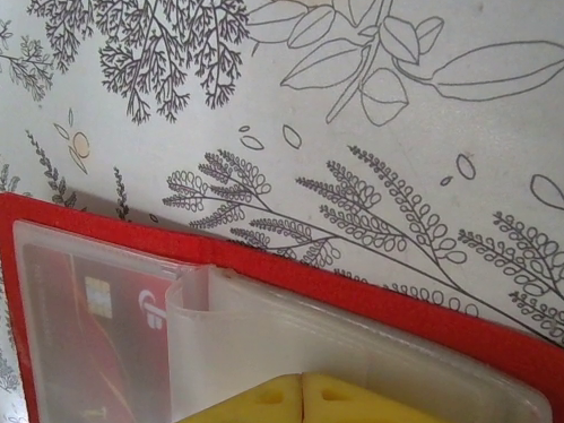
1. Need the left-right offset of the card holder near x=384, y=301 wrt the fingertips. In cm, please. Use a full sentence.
The lateral shift required before the jaws line up with the card holder near x=384, y=301 is 1.6 cm right.
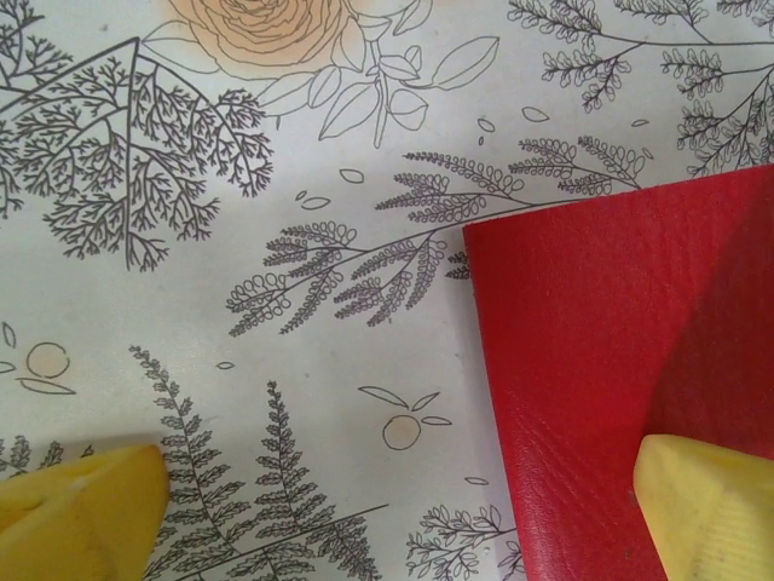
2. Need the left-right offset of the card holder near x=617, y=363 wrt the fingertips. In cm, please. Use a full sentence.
The lateral shift required before the jaws line up with the card holder near x=617, y=363 is 4.6 cm right.
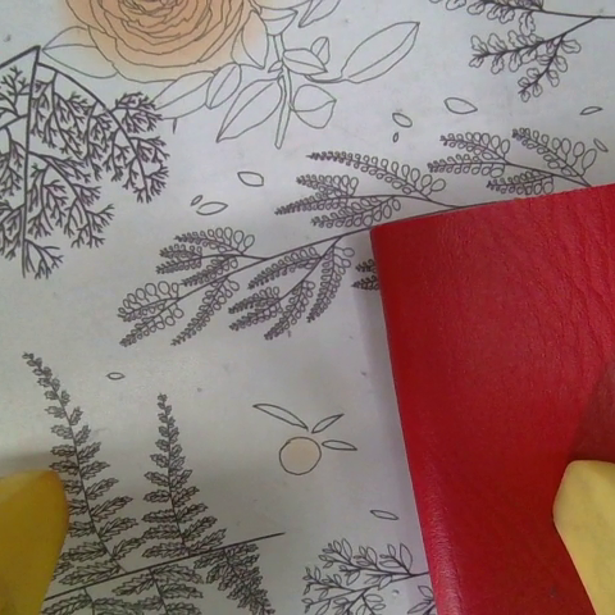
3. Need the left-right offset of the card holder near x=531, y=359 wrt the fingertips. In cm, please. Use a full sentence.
The lateral shift required before the jaws line up with the card holder near x=531, y=359 is 4.0 cm right.
